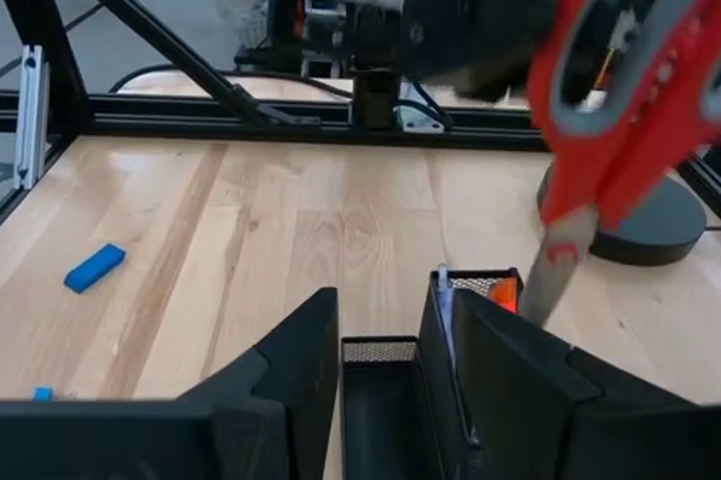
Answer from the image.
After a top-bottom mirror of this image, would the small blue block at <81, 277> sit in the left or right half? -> Left.
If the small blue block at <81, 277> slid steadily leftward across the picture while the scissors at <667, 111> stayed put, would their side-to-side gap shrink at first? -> No.
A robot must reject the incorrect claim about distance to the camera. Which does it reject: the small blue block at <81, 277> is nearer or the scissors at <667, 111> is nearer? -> The small blue block is nearer.
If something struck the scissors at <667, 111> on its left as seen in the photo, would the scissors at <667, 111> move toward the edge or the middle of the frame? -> The edge.
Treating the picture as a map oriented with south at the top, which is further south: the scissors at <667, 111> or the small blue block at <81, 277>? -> The scissors.
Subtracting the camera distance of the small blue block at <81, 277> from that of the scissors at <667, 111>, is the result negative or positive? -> Negative.
